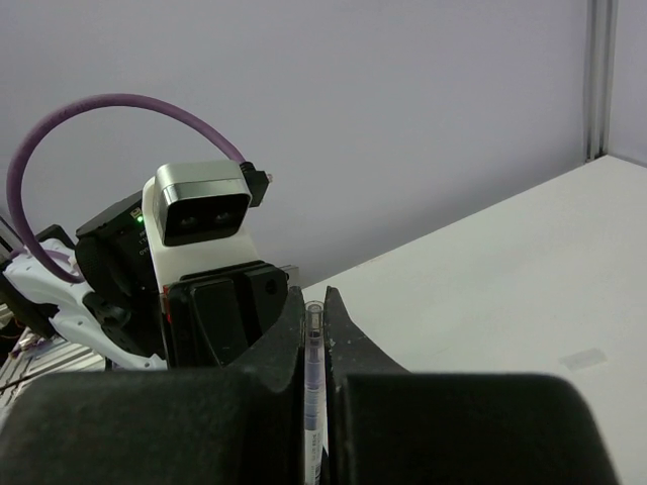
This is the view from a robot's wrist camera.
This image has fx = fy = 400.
Say how far the spot at pixel x=195, y=50 is from the spot at pixel x=533, y=133. Use centimeters.
61.1 centimetres.
How far would I have to move to get from the spot at pixel x=551, y=143 to the spot at pixel x=119, y=309 in a straight line? Use centimeters.
79.6 centimetres.
How far away does the spot at pixel x=96, y=226 sit from the point where this was shot? Use centimeters.
24.8 centimetres.
How far away does the spot at pixel x=533, y=133 sit from the point where this was shot? Use centimeters.
74.1 centimetres.
Please report the distance between the lens and the spot at pixel x=119, y=309. Use centimeters.
30.6 centimetres.
Depth estimate for the spot at pixel x=551, y=143, please. Use centimeters.
76.2 centimetres.
